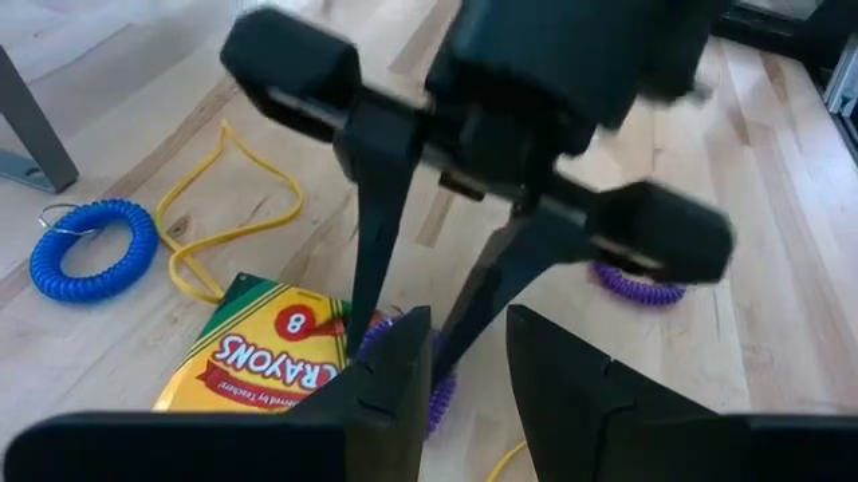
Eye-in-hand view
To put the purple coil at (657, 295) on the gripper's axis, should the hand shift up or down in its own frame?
Down.
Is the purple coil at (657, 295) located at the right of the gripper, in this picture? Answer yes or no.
Yes.
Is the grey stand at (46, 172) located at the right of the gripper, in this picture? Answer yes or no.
No.
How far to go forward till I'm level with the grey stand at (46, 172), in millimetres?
Around 114 millimetres.
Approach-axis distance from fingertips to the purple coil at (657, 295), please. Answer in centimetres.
Around 11.7 centimetres.
